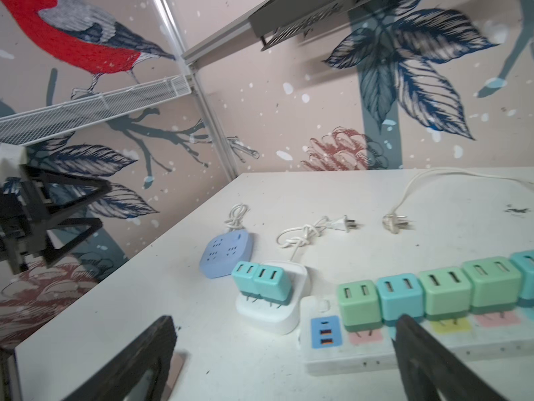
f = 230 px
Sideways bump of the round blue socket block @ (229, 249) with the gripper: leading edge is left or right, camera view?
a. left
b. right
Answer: a.
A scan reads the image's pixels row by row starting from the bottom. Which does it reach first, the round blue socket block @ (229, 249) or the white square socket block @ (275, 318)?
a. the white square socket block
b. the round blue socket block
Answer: a.
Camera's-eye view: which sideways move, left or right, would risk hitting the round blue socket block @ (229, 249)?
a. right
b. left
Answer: b.
